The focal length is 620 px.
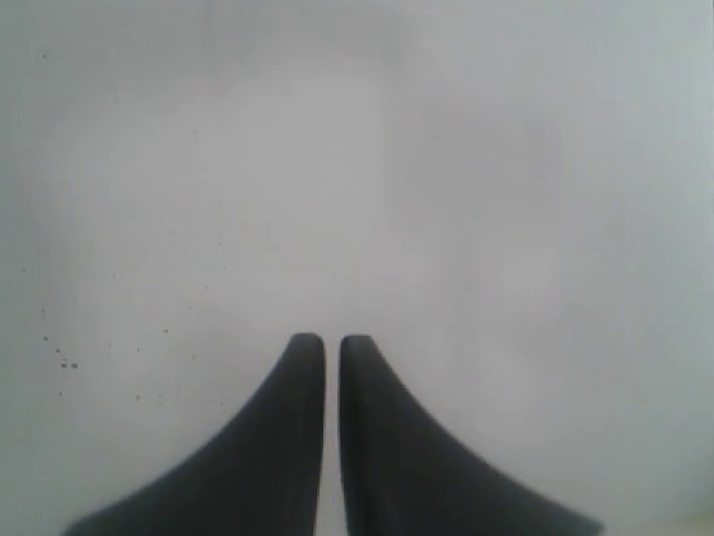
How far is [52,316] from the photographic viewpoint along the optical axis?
60.7 centimetres

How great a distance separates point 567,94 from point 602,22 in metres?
0.09

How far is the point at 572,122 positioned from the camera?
0.73 m

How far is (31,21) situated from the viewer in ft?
1.71

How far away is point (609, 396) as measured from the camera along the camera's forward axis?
0.89 meters

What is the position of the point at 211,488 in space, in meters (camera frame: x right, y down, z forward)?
(-0.015, 0.022, 0.065)

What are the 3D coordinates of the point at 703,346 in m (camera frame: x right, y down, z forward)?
(0.497, 0.112, 0.932)

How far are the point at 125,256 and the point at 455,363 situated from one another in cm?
40.0

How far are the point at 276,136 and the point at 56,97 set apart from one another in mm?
200

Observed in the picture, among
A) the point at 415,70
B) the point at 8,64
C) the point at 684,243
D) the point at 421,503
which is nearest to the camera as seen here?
the point at 421,503

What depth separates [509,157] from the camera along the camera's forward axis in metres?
0.71

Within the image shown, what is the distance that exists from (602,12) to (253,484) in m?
0.76

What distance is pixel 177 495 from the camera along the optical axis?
0.06 metres

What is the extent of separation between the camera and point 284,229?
64.6cm

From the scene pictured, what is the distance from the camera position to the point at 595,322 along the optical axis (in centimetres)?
84.1

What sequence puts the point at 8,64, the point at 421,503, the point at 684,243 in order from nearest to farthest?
the point at 421,503 < the point at 8,64 < the point at 684,243

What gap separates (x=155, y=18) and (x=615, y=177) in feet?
1.80

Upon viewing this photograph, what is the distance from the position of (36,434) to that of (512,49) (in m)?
0.63

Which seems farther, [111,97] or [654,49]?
[654,49]

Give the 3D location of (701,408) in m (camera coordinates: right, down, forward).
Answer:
(0.510, 0.206, 0.965)

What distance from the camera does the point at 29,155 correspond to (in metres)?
0.56

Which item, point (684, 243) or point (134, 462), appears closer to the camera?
point (134, 462)

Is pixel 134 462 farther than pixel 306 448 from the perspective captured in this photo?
Yes
